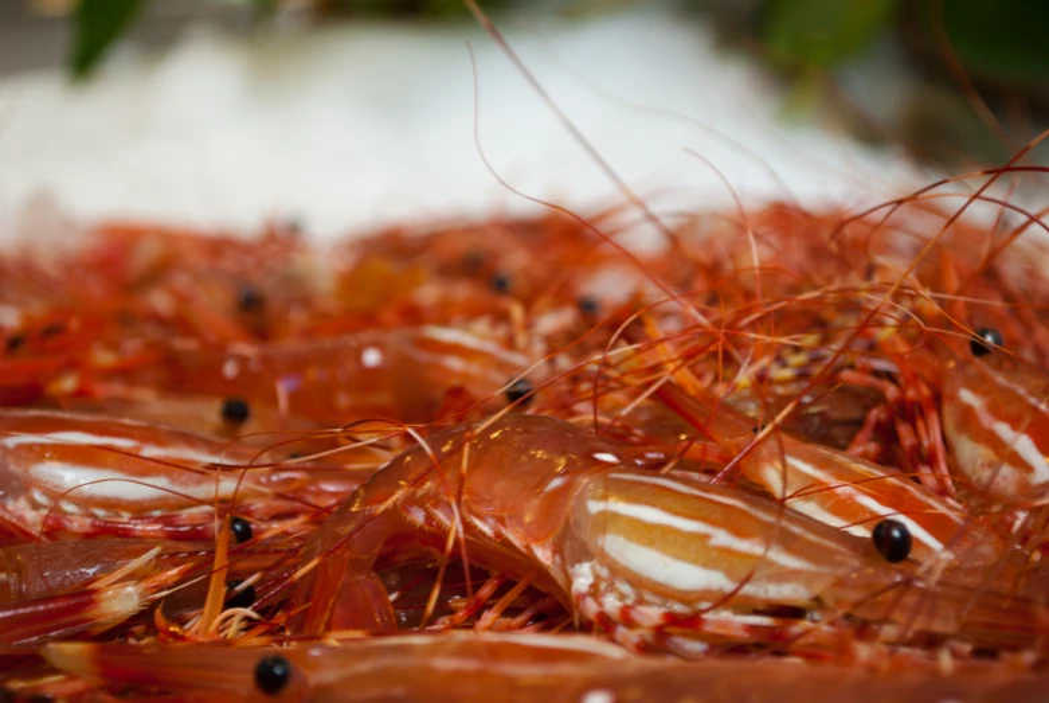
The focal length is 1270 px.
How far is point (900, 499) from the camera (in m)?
0.263
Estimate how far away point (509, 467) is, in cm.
26.4
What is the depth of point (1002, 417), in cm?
28.3
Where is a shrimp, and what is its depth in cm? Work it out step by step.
Location: (619, 545)
Edges: (340, 507), (1028, 609)
Size in pixels = sqrt((1028 - 340)^2 + (609 - 507)^2) = 696 px
Actual size: about 13.5 cm
Distance = focal length * actual size / size in pixels = 1270 * 13.5 / 696 = 24.6 cm
